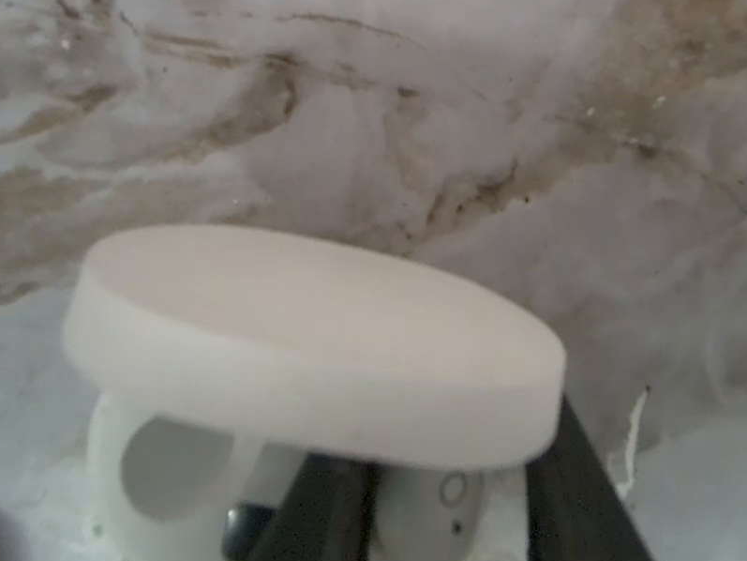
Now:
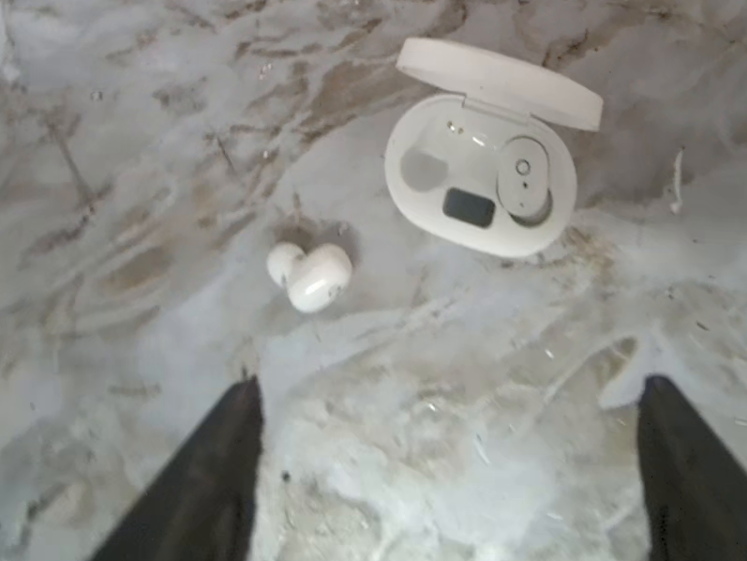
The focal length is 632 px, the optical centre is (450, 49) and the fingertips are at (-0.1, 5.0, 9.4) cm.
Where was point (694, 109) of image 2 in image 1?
[674, 322]
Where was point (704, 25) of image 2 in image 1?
[708, 177]
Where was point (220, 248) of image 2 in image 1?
out of view
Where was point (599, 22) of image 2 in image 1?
[538, 148]
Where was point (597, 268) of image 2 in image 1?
out of view
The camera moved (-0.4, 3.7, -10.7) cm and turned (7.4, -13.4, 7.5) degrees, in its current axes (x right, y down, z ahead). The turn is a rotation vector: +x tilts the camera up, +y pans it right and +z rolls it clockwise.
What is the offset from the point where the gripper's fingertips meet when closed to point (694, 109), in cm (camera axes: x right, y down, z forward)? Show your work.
In image 1: (674, 322)
Lens distortion: small
With the camera's turn undone = (674, 322) rotated by (-7.4, 13.4, -7.5) degrees = (933, 421)
Disparity in y = 421 - 109 = 312 px
Pixels from centre = 421 - 49 = 372 px
Depth = (focal length × move down - pixels from centre × move ahead) / disparity = (632 × 3.7 - 372 × (-10.7)) / 312 = (2338.4 - (-3980.4)) / 312 = 6318.8 / 312 = 20.3 cm
Right of the camera = (x - centre x) × depth / focal length = (694 - 450) × 20.3 / 632 = 7.8 cm
Down from the camera = (y - centre y) × depth / focal length = (109 - 49) × 20.3 / 632 = 1.9 cm
From the fingertips = (right, down, depth) - fingertips = (7.8, 1.9, 20.3) - (-0.1, 5.0, 9.4) = (7.9, -3.1, 10.9) cm
Between the fingers? no
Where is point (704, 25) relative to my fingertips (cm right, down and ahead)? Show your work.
In image 1: (708, 177)
Lens distortion: small
With the camera's turn undone = (708, 177) rotated by (-7.4, 13.4, -7.5) degrees = (940, 238)
Disparity in x = 940 - 704 = 236 px
Pixels from centre = 940 - 450 = 490 px
Depth = (focal length × move right - pixels from centre × move ahead) / disparity = (632 × (-0.4) - 490 × (-10.7)) / 236 = (-252.8 - (-5243)) / 236 = 4990.2 / 236 = 21.1 cm
Right of the camera = (x - centre x) × depth / focal length = (704 - 450) × 21.1 / 632 = 8.5 cm
Down from the camera = (y - centre y) × depth / focal length = (25 - 49) × 21.1 / 632 = -0.8 cm
From the fingertips = (right, down, depth) - fingertips = (8.5, -0.8, 21.1) - (-0.1, 5.0, 9.4) = (8.6, -5.8, 11.7) cm
Between the fingers? no
